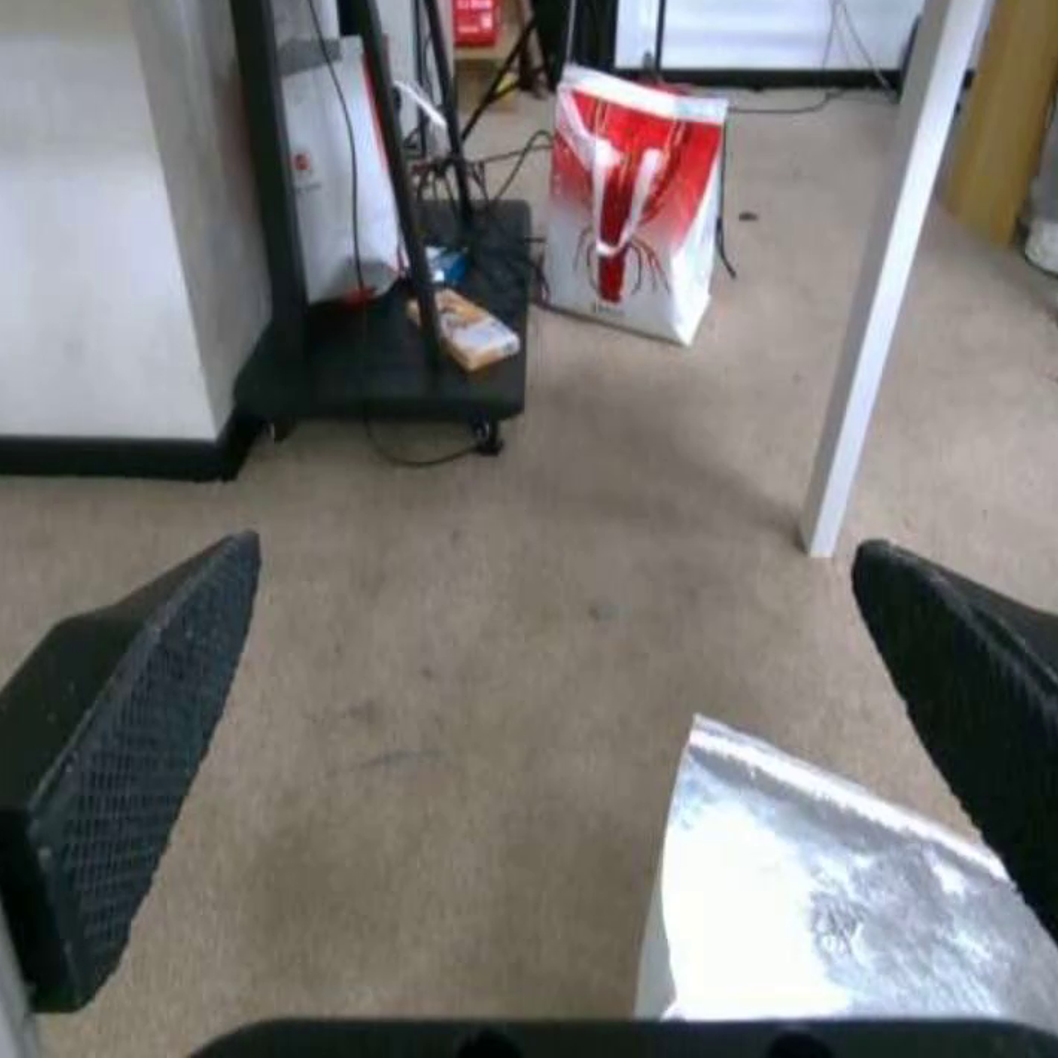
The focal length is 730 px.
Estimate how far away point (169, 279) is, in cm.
87.5
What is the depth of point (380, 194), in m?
1.057
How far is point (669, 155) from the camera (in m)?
1.136
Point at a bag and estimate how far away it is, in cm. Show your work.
Position in the image: (635, 198)
Endpoints: (550, 197), (717, 214)
Apparent size = √((717 - 550)² + (214 - 197)²) = 168 px
Actual size ≈ 28.4 cm
Distance from the camera = focal length × actual size / apparent size = 730 × 28.4 / 168 = 123.4 cm
